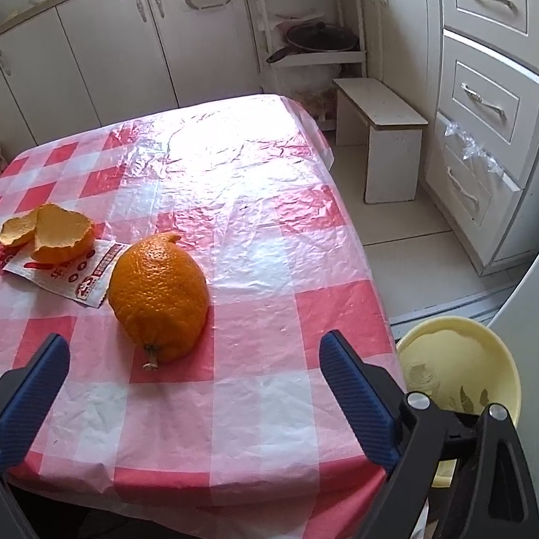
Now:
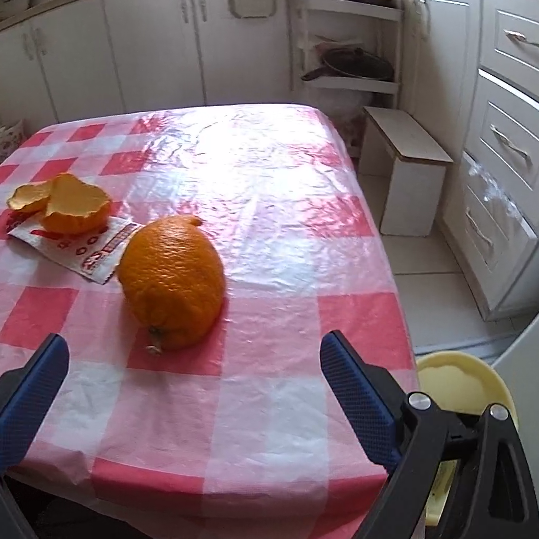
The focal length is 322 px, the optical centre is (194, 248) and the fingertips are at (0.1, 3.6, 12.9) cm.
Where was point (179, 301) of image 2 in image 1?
[166, 319]
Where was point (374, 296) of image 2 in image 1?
[349, 286]
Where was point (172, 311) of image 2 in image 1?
[161, 328]
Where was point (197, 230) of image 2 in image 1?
[175, 247]
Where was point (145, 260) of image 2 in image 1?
[131, 285]
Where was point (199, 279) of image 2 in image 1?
[182, 295]
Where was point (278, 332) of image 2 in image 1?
[261, 332]
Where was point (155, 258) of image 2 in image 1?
[139, 282]
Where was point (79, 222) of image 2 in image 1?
[67, 252]
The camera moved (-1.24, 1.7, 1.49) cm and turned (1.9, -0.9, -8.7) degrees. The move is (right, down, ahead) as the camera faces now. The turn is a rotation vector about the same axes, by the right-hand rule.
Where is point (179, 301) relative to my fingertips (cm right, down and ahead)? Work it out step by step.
Same point in image 1: (166, 319)
Lens distortion: small
With the camera's turn undone = (166, 319) rotated by (-1.9, 0.9, 8.7) degrees = (160, 325)
Disparity in y = 325 − 301 = 24 px
Pixels from centre = 325 − 248 = 77 px
Depth = (focal length × move down − pixels from centre × move ahead) ÷ disparity = (322 × 1.7 − 77 × 1.49) ÷ 24 = (547.4 − 114.73) ÷ 24 = 432.67 ÷ 24 = 18.0 cm
Right of the camera = (x − centre x) × depth ÷ focal length = (179 − 194) × 18.0 ÷ 322 = -0.8 cm
Down from the camera = (y − centre y) × depth ÷ focal length = (301 − 248) × 18.0 ÷ 322 = 3.0 cm
Offset = (right, down, depth) − fingertips = (-0.8, 3.0, 18.0) − (0.1, 3.6, 12.9) = (-0.9, -0.6, 5.1) cm
Is that point where the fingertips would close? no
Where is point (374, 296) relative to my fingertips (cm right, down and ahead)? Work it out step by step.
Same point in image 1: (349, 286)
Lens distortion: too large to triangulate
Depth by eye ≈ 18.1 cm
Right of the camera ≈ 11.4 cm
Down from the camera ≈ 3.0 cm
Offset = (right, down, depth) − fingertips = (11.4, 3.0, 18.1) − (0.1, 3.6, 12.9) = (11.3, -0.6, 5.2) cm
Is that point where the fingertips would close? no
